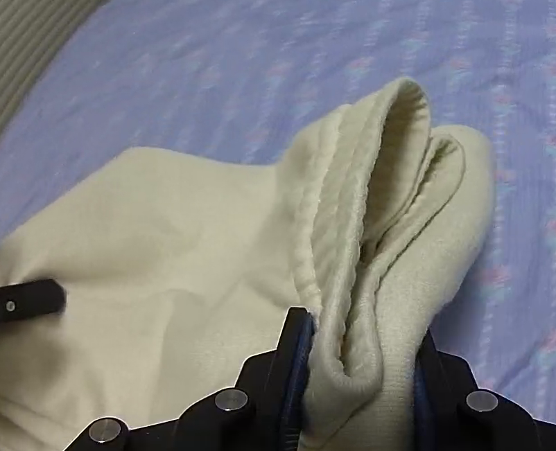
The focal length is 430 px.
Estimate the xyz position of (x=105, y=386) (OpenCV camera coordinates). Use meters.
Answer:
(-0.099, 0.089, 0.215)

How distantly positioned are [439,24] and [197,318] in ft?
1.292

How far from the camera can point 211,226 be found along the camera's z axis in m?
0.223

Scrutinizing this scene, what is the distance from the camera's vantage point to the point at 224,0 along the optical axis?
2.011ft

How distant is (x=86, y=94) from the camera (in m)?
0.648

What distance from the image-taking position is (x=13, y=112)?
4.162 ft

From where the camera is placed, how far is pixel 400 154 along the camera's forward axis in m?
0.140

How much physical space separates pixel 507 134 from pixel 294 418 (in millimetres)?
328

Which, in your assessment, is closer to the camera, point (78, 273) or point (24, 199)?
point (78, 273)

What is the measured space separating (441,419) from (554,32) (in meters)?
0.444

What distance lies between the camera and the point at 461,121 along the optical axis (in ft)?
1.131

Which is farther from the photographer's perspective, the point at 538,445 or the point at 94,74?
the point at 94,74

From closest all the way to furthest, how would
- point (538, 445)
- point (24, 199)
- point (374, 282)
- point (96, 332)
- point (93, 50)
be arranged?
point (538, 445)
point (374, 282)
point (96, 332)
point (24, 199)
point (93, 50)

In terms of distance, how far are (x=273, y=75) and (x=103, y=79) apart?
34.9cm

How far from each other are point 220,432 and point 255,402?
0.011 metres

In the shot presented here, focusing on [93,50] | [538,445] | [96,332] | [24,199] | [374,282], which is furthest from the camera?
[93,50]

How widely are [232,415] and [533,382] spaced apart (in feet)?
0.817

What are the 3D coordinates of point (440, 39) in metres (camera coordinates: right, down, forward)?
(0.165, -0.196, 0.395)

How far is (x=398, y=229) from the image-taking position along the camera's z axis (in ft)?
0.423

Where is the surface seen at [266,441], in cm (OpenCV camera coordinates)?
(-0.3, 3.9, 7.1)

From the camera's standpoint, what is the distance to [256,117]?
0.447 metres

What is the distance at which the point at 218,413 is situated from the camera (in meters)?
0.076

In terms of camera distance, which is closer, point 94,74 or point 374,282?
point 374,282
